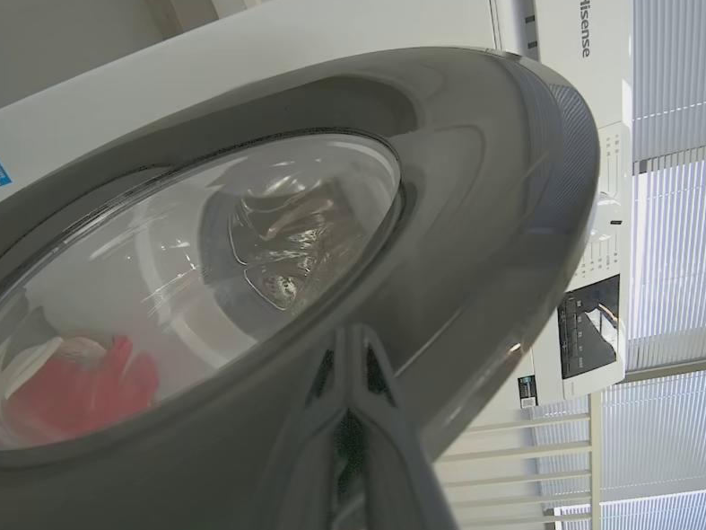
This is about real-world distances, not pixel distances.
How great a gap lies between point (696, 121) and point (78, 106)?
1.353 m

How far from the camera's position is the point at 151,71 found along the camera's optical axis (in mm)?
406

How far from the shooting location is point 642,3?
98.0cm

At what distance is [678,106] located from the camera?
42.48 inches

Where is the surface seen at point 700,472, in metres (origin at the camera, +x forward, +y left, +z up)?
(1.797, -1.478, -0.887)

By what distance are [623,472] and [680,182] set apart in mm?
1309

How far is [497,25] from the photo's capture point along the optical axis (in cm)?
35.5

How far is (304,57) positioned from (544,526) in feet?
7.600

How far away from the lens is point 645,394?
1.623 meters

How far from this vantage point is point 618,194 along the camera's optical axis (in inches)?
17.46

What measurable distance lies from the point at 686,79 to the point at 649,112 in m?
0.111

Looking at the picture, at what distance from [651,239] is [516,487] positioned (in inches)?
47.02

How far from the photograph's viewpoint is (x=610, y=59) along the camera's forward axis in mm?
369

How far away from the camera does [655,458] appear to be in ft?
5.833

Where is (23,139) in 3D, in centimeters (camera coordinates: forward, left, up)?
(45.7, 34.7, 13.2)

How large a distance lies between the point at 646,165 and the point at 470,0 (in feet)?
3.666

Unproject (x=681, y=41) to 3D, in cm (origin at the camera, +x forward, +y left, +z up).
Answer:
(101.2, -79.6, 54.1)

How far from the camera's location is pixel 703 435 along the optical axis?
1.693m

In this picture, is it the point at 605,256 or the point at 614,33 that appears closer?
the point at 614,33
